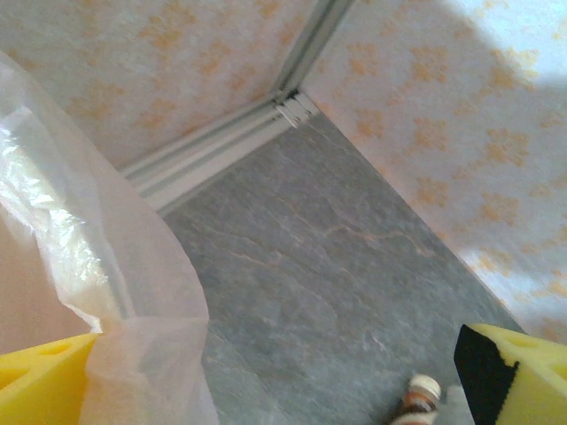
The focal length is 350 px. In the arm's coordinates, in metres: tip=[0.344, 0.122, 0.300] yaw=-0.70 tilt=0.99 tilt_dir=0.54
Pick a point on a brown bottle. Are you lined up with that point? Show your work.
Brown bottle: pixel (418, 411)
Spot straight below the gripper: (156, 373)
Error right in the picture ≈ 0.276 m
Error up in the picture ≈ -0.038 m
Picture right, in the arm's axes = (cos(yaw), sin(yaw)) = (cos(-0.70), sin(-0.70)) = (0.765, -0.644)
Picture up, in the arm's axes = (-sin(yaw), cos(yaw)) = (0.644, 0.765)
Move = error right · picture right + error up · picture up = 0.276 · (0.765, -0.644) + (-0.038) · (0.644, 0.765) = (0.187, -0.207) m
New position = tip + move = (0.344, 0.122) + (0.187, -0.207) = (0.531, -0.085) m
Length of the move = √(0.187² + (-0.207)²) = 0.279 m
Lined up (within 0.02 m)? 0.279 ≥ 0.02, so no
